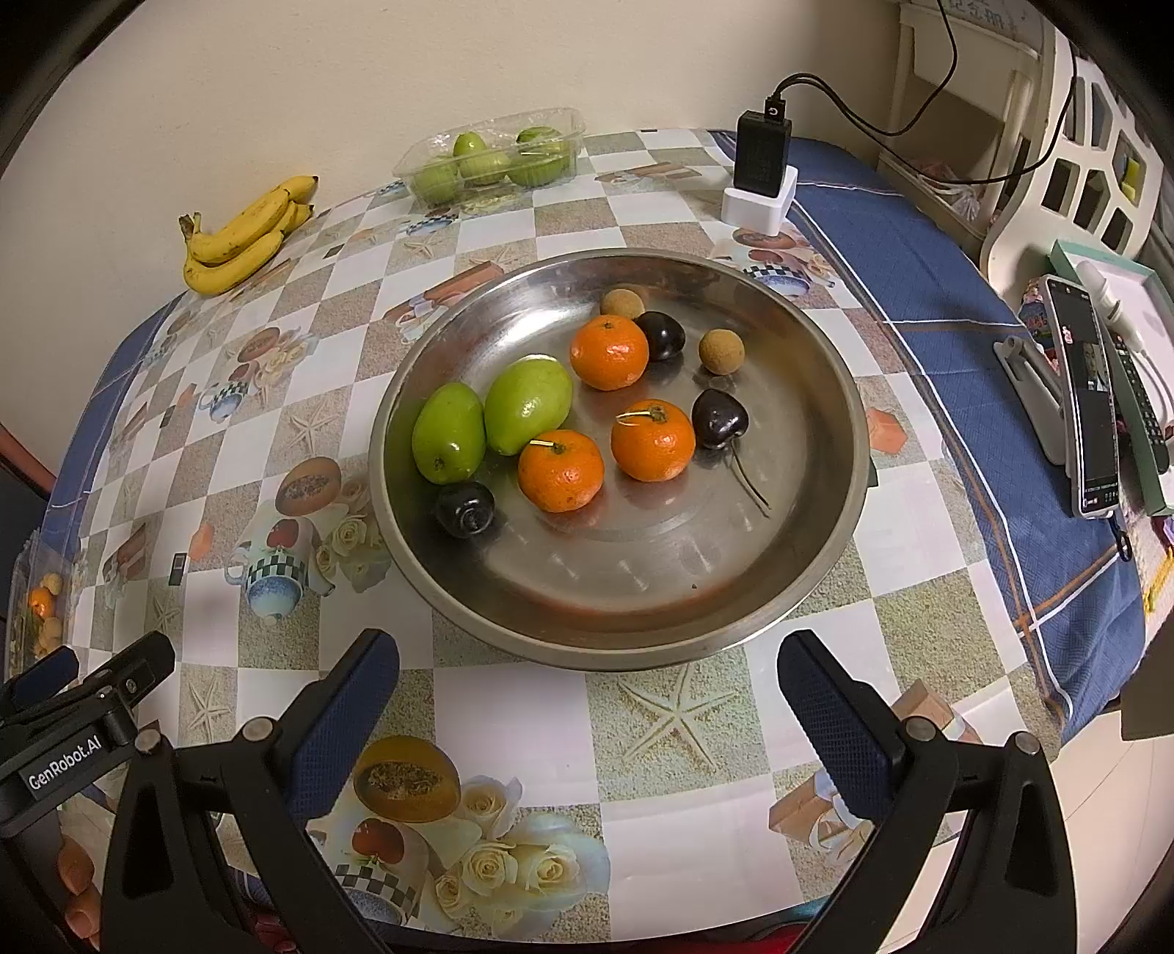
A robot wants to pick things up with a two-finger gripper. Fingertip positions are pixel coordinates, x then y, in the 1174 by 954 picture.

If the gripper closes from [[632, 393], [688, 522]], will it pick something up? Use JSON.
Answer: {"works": true}

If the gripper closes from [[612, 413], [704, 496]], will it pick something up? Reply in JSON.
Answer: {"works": true}

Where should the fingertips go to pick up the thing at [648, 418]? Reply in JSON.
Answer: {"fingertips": [[643, 525], [658, 393]]}

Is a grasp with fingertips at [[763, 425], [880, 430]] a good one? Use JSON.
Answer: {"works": true}

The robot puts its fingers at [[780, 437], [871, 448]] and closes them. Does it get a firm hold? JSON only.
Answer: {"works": true}

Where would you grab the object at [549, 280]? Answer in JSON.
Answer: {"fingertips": [[447, 680], [514, 535]]}

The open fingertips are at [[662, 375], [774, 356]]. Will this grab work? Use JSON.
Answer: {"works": false, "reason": "blocked"}

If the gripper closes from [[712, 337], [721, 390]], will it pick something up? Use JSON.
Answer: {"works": true}

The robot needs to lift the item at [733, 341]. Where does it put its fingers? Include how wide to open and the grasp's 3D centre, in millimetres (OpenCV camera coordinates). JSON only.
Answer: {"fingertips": [[707, 325], [721, 404]], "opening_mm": 60, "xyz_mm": [71, -78, 231]}

